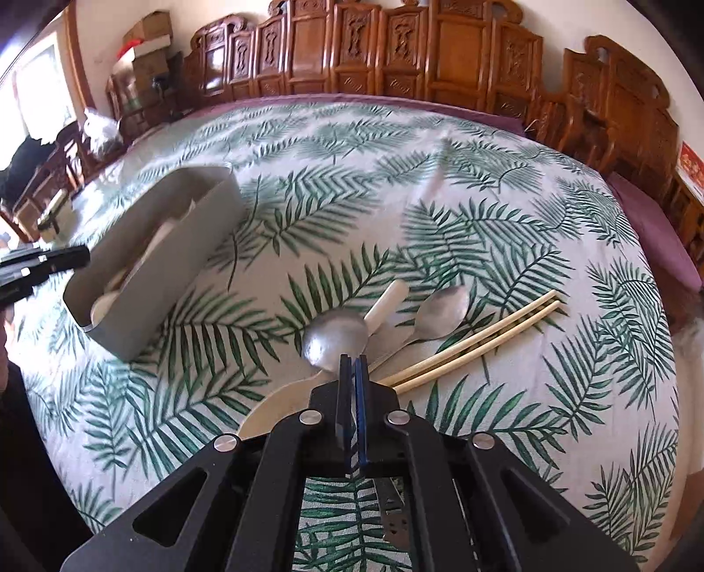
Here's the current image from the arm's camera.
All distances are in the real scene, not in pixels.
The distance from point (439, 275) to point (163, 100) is 202.1 centimetres.
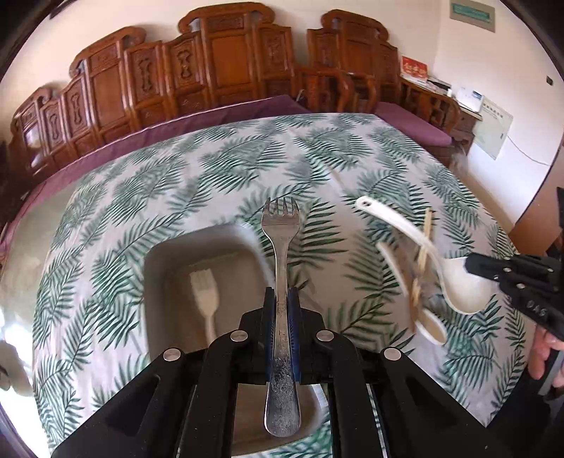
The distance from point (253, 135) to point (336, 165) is 21.8 centimetres.
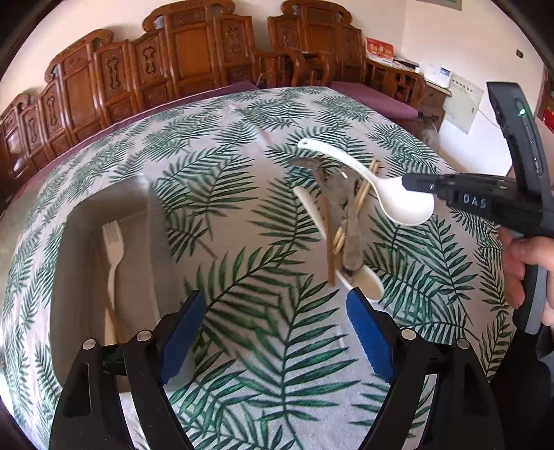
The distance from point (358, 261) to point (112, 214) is 27.9 centimetres.
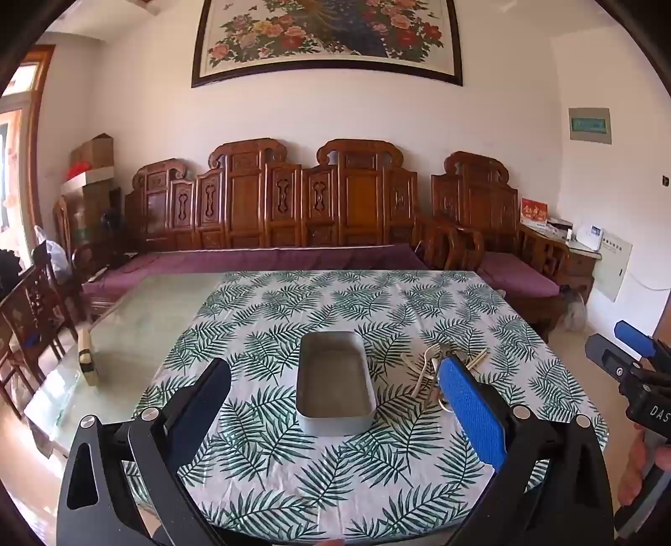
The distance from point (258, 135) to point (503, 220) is 173.1 centimetres.
